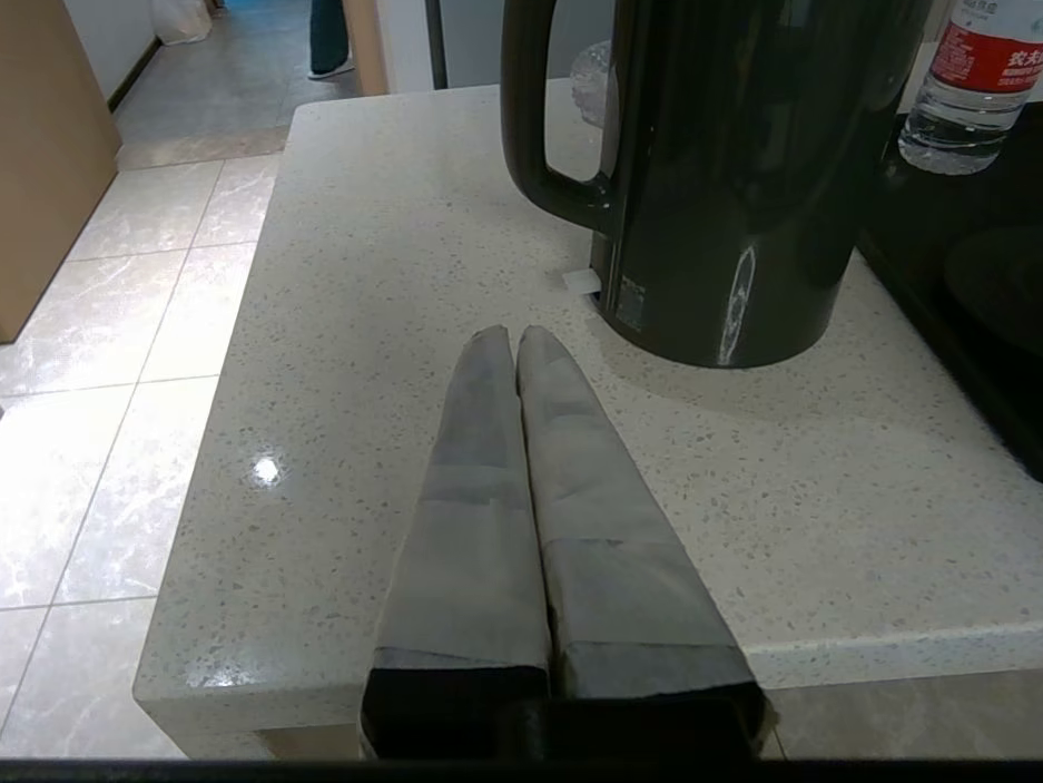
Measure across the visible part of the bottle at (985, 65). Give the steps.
True span ≈ 6.6 cm
Edges: (938, 43), (1031, 88)
Span in pixels = √((1031 - 938)² + (88 - 43)²) = 103 px
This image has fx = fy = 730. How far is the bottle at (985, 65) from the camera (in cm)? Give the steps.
Depth = focal length · true span / span in pixels = 730 · 6.6 / 103 = 46.8 cm
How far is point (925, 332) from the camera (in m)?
0.41
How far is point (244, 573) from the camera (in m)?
0.34
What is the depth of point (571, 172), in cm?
59.7
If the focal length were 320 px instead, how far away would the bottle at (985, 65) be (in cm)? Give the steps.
Depth = focal length · true span / span in pixels = 320 · 6.6 / 103 = 20.5 cm
